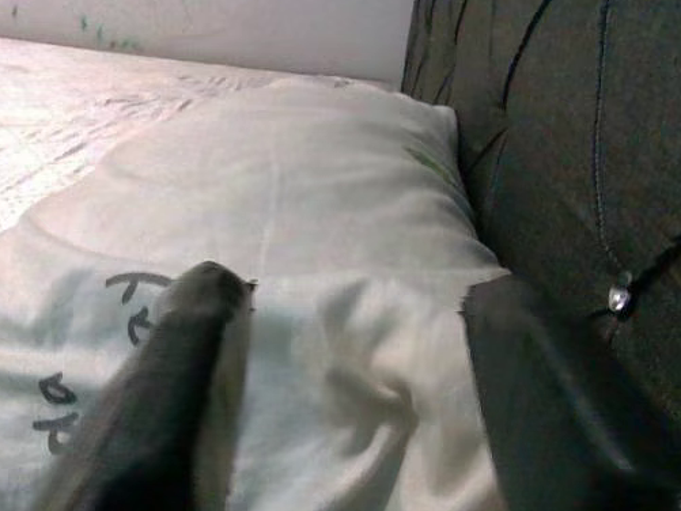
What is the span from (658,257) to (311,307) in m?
0.132

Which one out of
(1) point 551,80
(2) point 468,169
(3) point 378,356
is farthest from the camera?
(2) point 468,169

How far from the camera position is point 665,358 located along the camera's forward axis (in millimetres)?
203

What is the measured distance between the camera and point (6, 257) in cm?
24.2

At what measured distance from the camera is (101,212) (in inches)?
10.68

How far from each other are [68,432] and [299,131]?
25.1 cm

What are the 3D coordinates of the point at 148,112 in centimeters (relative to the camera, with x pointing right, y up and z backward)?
(-34.0, 25.4, -97.5)

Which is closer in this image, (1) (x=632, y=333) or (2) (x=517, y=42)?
(1) (x=632, y=333)

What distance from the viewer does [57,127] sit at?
84.4cm

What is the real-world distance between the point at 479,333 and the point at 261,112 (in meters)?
0.350

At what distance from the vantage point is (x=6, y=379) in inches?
8.17

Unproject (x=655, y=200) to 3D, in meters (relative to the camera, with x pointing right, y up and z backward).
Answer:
(0.120, 0.021, -0.220)

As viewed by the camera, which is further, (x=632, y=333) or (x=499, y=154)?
(x=499, y=154)

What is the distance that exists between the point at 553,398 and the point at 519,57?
406 mm

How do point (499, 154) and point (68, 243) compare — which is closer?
point (68, 243)

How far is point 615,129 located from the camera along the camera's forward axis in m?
0.258

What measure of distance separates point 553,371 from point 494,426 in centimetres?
2.5

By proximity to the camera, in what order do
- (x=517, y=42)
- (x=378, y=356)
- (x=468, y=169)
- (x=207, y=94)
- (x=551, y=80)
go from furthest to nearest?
1. (x=207, y=94)
2. (x=468, y=169)
3. (x=517, y=42)
4. (x=551, y=80)
5. (x=378, y=356)

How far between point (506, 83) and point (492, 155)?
0.186 ft

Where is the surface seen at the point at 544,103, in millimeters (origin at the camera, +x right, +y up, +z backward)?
(127, 94, -357)

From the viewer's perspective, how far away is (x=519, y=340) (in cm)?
8.1

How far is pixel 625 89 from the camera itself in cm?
25.3

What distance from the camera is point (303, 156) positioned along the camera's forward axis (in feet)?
1.126
